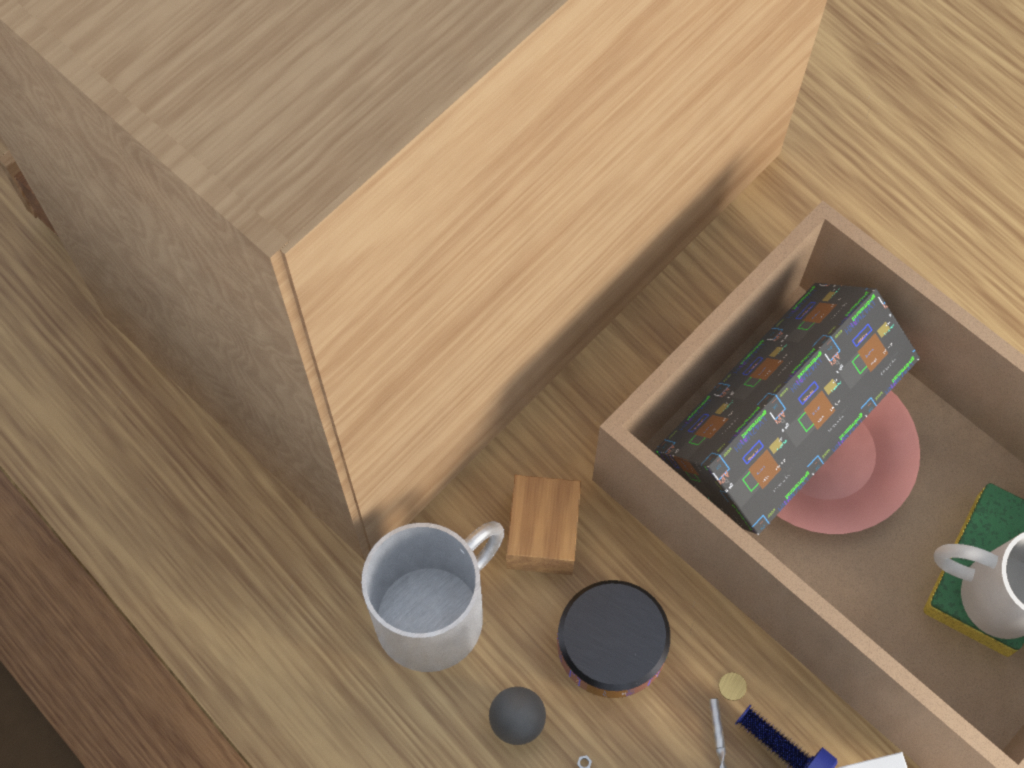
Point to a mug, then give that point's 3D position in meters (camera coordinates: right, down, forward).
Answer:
(990, 585), at (0.344, 0.145, 1.109)

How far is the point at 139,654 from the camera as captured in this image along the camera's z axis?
1962 mm

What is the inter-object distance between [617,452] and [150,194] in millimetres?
444

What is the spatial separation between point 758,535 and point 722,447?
0.126 m

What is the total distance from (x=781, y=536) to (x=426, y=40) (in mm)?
585

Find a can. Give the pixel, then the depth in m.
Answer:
(613, 638), 1.157 m

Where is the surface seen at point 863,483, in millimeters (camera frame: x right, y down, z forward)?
(281, 80, 1234)

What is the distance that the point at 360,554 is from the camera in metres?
1.209

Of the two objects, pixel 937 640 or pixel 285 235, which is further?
pixel 937 640

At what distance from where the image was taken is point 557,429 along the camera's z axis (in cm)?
125.9

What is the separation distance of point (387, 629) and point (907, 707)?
14.52 inches

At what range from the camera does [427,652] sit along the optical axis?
112.1 cm

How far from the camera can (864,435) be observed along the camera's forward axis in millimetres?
1250

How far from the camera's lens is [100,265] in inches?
44.15

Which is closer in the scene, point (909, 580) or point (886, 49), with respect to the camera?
point (909, 580)

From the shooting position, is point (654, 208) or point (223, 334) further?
point (654, 208)

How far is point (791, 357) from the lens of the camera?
1168mm

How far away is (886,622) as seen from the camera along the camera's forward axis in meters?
1.194

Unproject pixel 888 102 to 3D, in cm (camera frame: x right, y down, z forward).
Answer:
(33.7, -25.2, 138.0)
